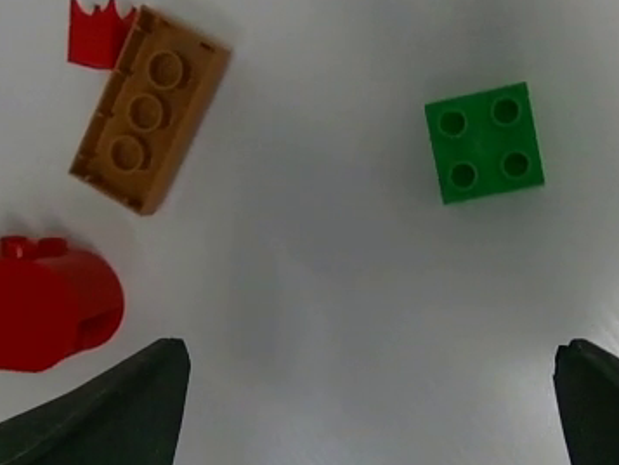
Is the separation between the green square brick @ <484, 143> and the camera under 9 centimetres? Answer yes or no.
No.

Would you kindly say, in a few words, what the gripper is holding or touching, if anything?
Nothing at all

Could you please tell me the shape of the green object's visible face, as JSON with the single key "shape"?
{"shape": "square"}

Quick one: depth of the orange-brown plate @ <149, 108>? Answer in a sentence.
The depth is 24.5 centimetres.

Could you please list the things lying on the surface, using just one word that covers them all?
Bricks

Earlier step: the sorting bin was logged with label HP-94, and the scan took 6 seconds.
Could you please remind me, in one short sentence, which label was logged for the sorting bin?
The sorting bin was logged with label HP-94.

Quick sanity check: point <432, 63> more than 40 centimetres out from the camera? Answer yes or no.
No.

